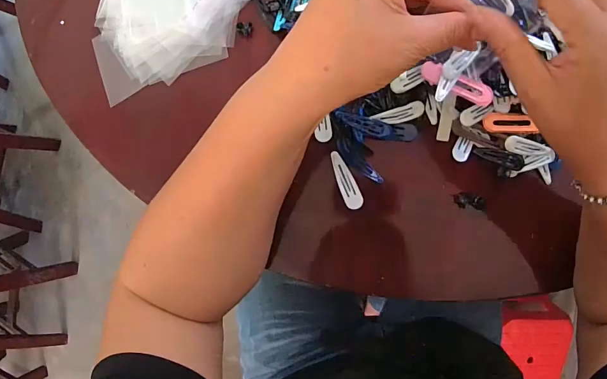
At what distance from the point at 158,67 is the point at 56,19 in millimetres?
168

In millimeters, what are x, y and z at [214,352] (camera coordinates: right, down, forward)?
(-74, 135, 296)

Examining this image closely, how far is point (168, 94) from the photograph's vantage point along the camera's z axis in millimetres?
325

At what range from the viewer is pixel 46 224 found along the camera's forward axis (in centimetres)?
119.8

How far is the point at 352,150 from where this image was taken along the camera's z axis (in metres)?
0.305

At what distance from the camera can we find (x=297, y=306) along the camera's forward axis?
20.63 inches

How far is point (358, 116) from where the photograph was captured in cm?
30.1

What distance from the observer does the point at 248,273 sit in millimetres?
285

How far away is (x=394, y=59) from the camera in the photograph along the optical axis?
18.5 cm

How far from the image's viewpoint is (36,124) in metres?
1.153

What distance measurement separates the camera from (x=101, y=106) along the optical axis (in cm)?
33.6

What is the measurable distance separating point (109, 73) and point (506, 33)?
33.3 centimetres

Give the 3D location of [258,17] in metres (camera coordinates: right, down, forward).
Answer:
(-0.042, -0.146, 0.314)

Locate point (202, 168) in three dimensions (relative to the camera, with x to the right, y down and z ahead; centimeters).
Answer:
(-6.1, -1.1, 23.0)
